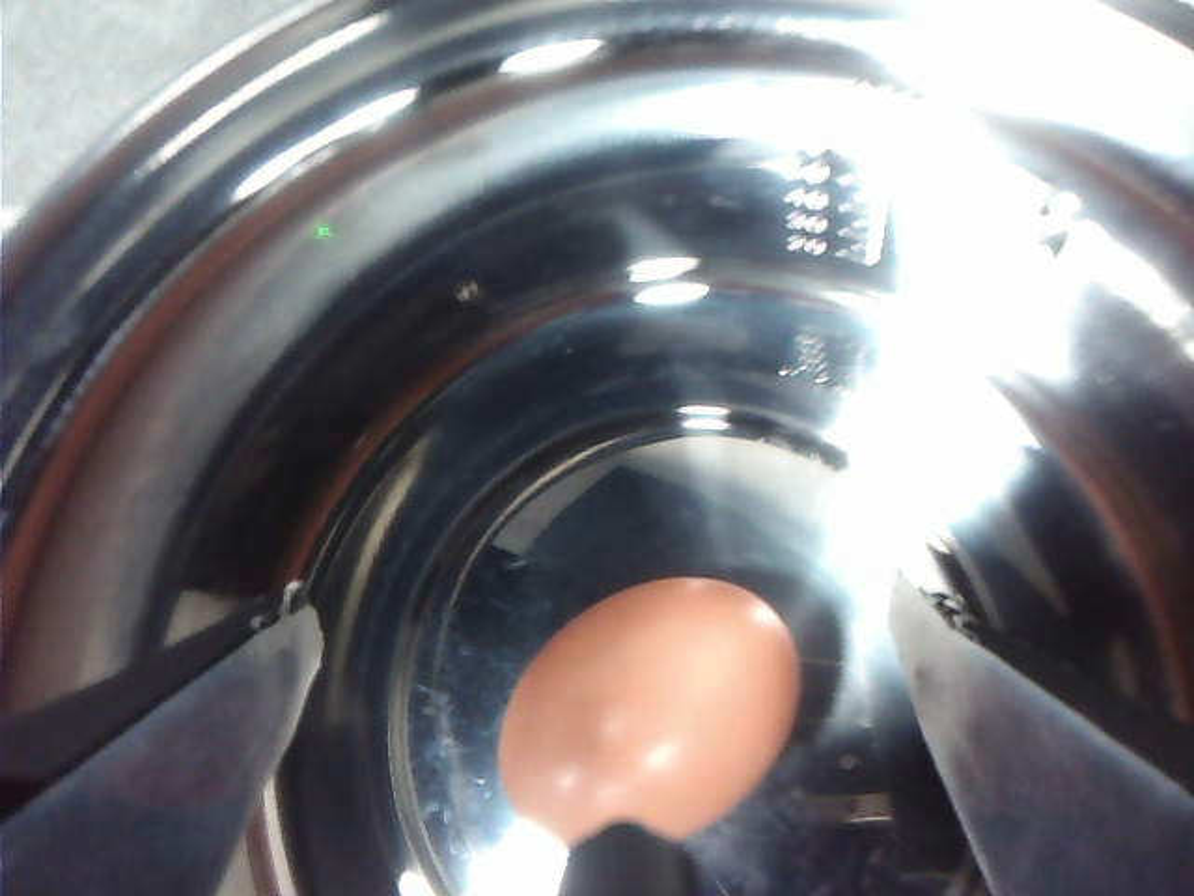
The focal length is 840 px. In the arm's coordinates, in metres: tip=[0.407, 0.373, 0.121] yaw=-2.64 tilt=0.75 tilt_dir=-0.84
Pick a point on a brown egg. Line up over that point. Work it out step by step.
Brown egg: pixel (652, 702)
Going straight down, the gripper lands at: (620, 615)
Error right in the image ≈ 0.005 m
Error up in the image ≈ -0.014 m
Image right, in the arm's axes = (cos(yaw), sin(yaw)) = (cos(-2.64), sin(-2.64)) = (-0.877, -0.481)
Image up, in the arm's axes = (-sin(yaw), cos(yaw)) = (0.481, -0.877)
Move = error right × image right + error up × image up = 0.005 × (-0.877, -0.481) + (-0.014) × (0.481, -0.877) = (-0.011, 0.010) m
Goal = tip + move = (0.407, 0.373) + (-0.011, 0.010) = (0.396, 0.383) m
Distance to move = √((-0.011)² + 0.010²) = 0.015 m
Lined up before moving (within 0.02 m)? 0.015 < 0.02, so yes
